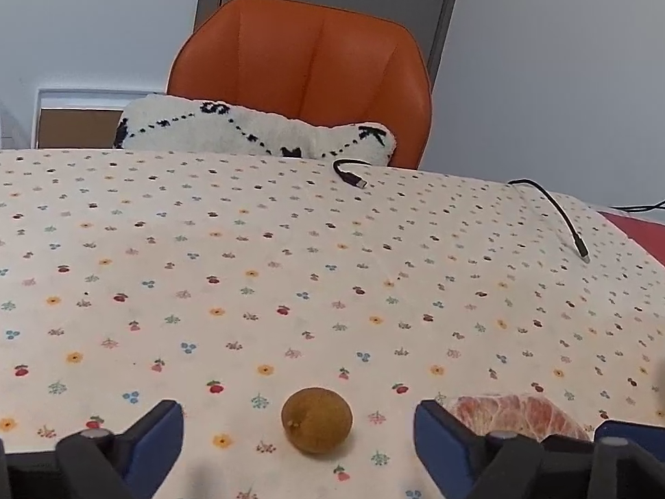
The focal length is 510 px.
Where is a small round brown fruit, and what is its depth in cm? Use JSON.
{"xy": [317, 420], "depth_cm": 19.5}
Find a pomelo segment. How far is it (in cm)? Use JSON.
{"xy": [511, 410], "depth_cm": 21.8}
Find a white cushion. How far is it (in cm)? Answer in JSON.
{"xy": [251, 132], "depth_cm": 83.4}
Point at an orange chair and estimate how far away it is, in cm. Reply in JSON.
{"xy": [300, 71], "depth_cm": 91.4}
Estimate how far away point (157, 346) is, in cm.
24.0
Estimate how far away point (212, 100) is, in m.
0.881
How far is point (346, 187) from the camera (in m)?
0.467
